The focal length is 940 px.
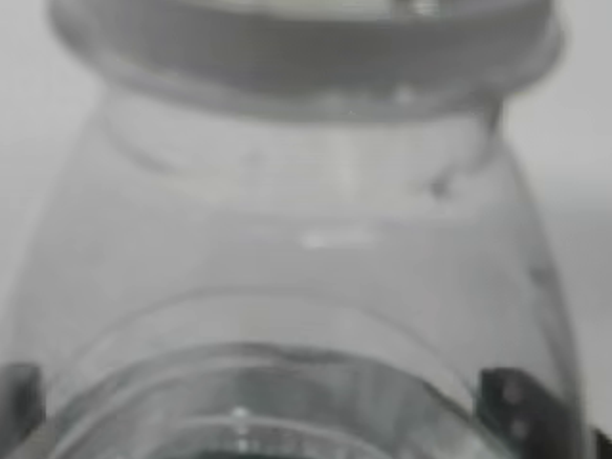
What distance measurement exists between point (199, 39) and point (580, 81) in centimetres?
16.8

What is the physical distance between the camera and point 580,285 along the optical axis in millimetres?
280

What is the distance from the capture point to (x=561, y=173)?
0.333 m

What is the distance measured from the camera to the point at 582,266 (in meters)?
0.287

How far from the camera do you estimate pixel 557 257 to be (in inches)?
11.51

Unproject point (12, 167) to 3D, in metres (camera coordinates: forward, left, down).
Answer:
(0.340, 0.108, -0.023)

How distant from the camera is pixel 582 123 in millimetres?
368

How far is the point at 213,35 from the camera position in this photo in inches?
16.85

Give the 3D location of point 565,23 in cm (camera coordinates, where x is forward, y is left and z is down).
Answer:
(45.3, -12.3, -9.8)

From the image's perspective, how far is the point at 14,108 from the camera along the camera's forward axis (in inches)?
14.95

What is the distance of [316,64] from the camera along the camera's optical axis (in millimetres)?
426

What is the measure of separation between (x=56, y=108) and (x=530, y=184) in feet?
0.629

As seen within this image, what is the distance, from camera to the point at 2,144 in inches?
13.89

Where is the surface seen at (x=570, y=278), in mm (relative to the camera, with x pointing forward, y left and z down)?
(283, -77, 14)

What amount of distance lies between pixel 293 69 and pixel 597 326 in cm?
20.5
